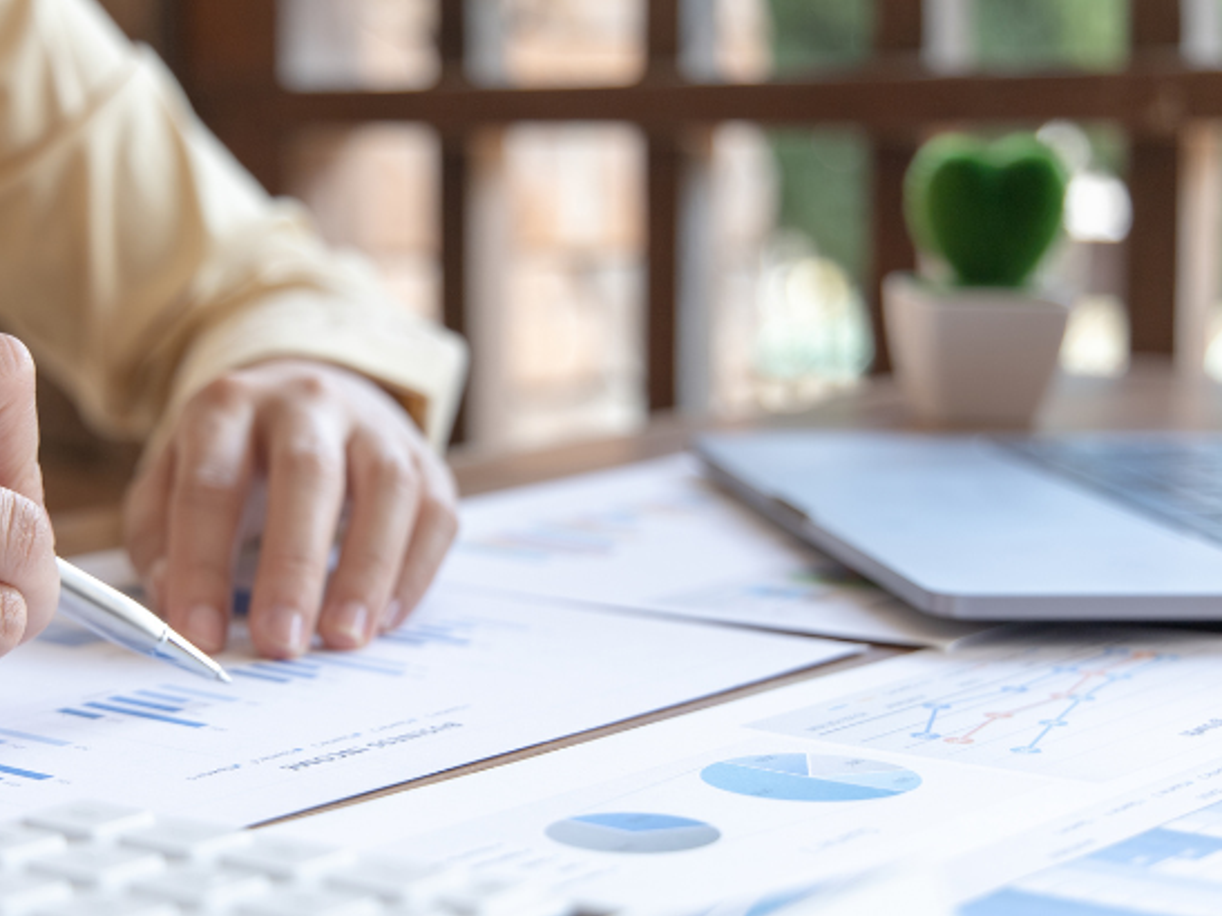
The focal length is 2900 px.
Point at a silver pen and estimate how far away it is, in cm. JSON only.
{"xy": [74, 584], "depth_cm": 54.6}
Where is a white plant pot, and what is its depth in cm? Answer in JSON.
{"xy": [972, 351], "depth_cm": 90.9}
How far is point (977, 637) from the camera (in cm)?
60.0
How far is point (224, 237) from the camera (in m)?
0.860
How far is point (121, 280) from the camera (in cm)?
87.2
